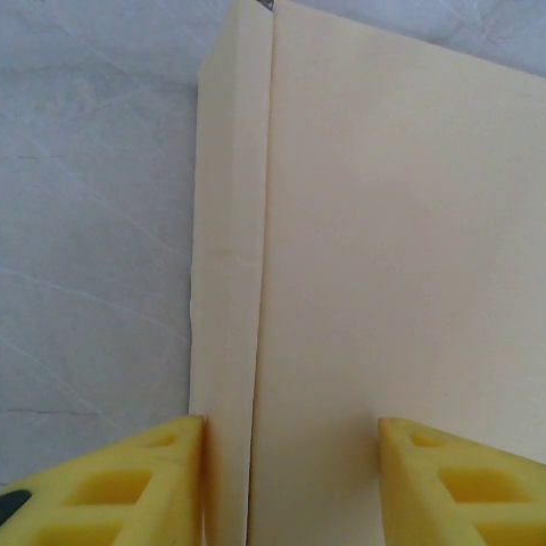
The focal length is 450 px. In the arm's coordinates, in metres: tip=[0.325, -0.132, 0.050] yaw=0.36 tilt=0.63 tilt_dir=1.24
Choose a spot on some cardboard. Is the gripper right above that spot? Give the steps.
Cardboard: pixel (461, 256)
Where the gripper would land: (293, 443)
Gap right in the image ≈ 0.049 m
Gap up in the image ≈ 0.039 m
Image right, in the arm's axes = (cos(yaw), sin(yaw)) = (cos(0.36), sin(0.36)) = (0.936, 0.352)
Image up, in the arm's axes = (-sin(yaw), cos(yaw)) = (-0.352, 0.936)
Move = gap right × image right + gap up × image up = 0.049 × (0.936, 0.352) + 0.039 × (-0.352, 0.936) = (0.032, 0.054) m
Goal = tip + move = (0.325, -0.132) + (0.032, 0.054) = (0.357, -0.078) m
Length of the move = √(0.032² + 0.054²) = 0.063 m
Lined up (within 0.02 m)? 0.063 ≥ 0.02, so no
